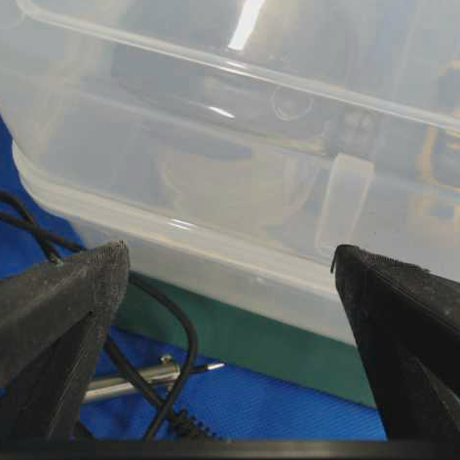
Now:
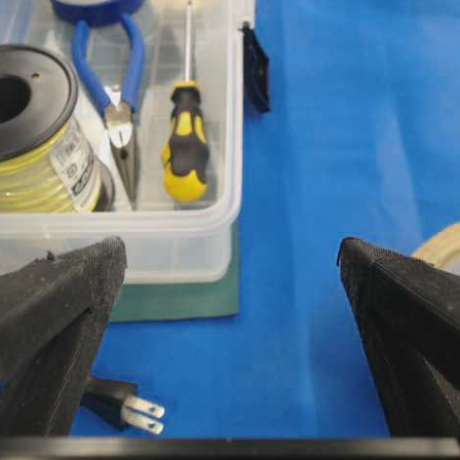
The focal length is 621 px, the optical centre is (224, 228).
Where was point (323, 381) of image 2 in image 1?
out of view
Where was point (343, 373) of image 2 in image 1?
out of view
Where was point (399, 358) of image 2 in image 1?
on the gripper
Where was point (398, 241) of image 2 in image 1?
out of view
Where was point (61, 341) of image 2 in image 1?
on the gripper
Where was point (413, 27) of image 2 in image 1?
out of view
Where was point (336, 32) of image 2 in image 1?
out of view
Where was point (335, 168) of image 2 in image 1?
out of view
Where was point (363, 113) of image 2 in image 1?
out of view
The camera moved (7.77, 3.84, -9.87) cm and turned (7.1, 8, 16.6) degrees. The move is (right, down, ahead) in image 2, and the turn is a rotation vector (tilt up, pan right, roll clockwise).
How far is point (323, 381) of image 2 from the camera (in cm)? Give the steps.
Match in image 1: out of view, so can't triangulate
Depth by eye ~ 31.8 cm
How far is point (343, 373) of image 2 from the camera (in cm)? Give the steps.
Match in image 1: out of view, so can't triangulate
Depth by eye ~ 32.0 cm
